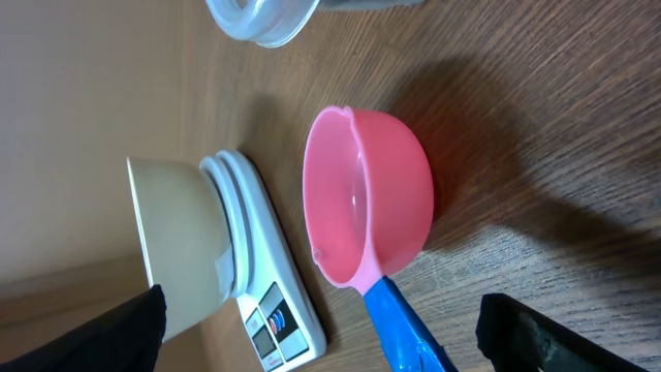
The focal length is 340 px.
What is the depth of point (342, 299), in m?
0.220
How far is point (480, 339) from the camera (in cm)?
10.1
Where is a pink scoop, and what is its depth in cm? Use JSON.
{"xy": [352, 186], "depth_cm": 16.9}
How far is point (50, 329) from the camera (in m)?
0.834
